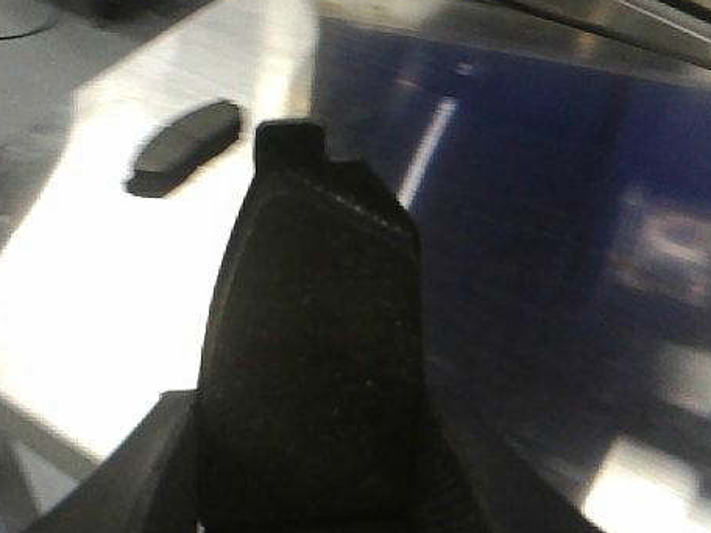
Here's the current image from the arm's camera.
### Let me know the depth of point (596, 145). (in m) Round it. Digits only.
0.56

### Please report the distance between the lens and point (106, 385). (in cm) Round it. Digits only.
37

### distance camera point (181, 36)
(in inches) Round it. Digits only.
24

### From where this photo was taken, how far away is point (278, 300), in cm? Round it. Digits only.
11

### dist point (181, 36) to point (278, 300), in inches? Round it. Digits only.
21

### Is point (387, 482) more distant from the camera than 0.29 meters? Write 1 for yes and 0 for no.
0

